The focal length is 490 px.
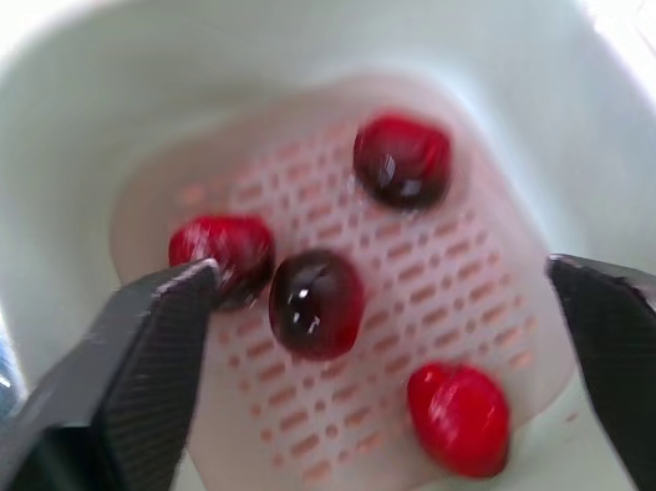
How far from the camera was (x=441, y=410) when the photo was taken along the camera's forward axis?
136mm

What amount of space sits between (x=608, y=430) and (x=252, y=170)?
0.410ft

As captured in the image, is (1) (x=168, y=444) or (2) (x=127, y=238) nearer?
(1) (x=168, y=444)

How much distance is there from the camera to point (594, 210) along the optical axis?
0.466ft

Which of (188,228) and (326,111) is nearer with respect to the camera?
(188,228)

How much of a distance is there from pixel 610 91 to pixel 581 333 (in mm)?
68

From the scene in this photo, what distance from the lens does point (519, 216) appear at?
16.5 centimetres

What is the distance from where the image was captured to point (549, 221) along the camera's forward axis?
16.0 cm

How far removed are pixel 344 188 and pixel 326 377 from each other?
6.2 cm

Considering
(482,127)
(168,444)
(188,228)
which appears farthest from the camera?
(482,127)

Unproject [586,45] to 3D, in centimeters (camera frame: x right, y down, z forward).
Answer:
(6.5, -5.0, 11.9)

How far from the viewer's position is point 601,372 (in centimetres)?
8.2

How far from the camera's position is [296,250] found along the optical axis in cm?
16.2

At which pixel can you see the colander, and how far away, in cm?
(315, 433), 14.8 cm

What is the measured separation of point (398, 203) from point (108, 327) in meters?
0.106

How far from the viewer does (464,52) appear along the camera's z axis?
15.0 cm

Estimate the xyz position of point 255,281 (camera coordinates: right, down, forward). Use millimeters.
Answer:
(-21, 11, 144)

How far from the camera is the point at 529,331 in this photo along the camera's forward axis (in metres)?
0.157
